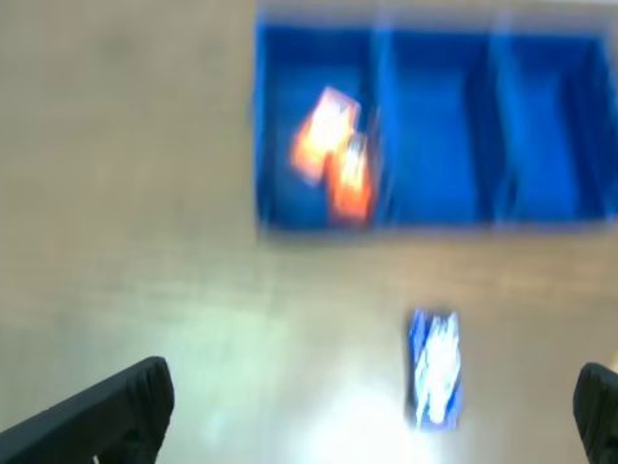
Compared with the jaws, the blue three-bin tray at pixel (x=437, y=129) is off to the right.
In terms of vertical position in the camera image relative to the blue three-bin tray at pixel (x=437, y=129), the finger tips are further down.
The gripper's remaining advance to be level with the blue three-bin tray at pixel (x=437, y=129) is 33.4 centimeters.
